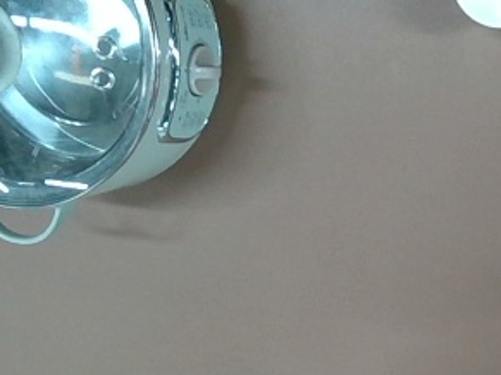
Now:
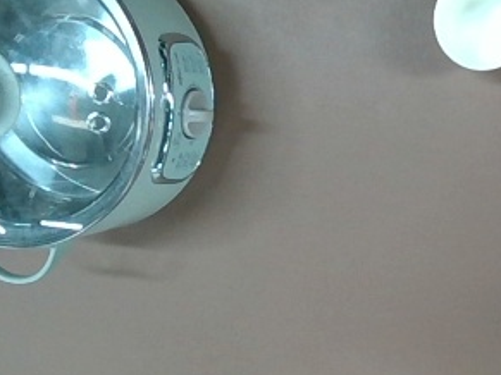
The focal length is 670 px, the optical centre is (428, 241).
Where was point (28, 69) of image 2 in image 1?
[28, 22]
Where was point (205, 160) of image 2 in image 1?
[213, 119]
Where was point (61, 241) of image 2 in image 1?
[65, 201]
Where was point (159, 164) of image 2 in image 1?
[165, 122]
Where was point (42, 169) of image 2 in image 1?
[45, 126]
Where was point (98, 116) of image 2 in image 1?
[102, 71]
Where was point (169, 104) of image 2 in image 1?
[175, 60]
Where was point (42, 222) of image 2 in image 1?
[46, 181]
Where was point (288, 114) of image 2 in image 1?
[297, 72]
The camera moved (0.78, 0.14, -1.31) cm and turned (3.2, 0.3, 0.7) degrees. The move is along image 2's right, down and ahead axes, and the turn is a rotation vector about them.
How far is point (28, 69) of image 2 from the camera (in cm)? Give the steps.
In image 1: (28, 22)
Lens distortion: too large to triangulate
Estimated depth ≈ 55.2 cm
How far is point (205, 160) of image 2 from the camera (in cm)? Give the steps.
In image 1: (213, 119)
Lens distortion: small
Corrected for the turn = (213, 119) rotated by (-3.2, -0.3, -0.7) degrees = (210, 160)
Shift in x = 210 − 205 = 5 px, too small to triangulate
Estimated depth ≈ 64.1 cm
